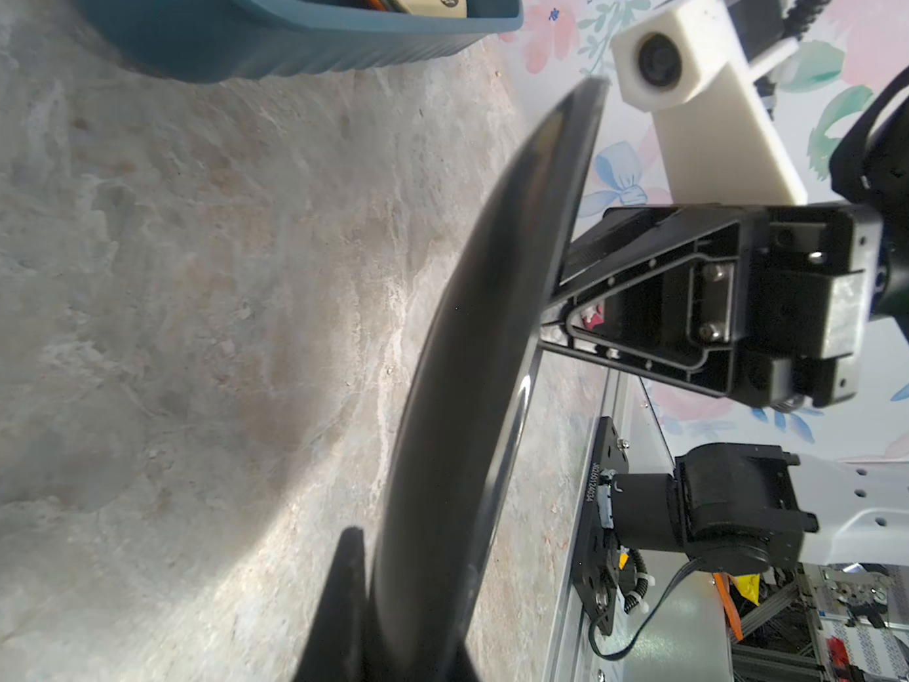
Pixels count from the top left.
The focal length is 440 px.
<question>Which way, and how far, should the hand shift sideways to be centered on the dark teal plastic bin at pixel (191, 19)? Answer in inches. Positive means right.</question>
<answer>-2.5</answer>
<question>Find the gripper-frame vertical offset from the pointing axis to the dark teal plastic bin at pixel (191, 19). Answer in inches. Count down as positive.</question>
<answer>-3.9</answer>
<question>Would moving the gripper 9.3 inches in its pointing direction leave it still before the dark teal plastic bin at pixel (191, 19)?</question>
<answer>no</answer>
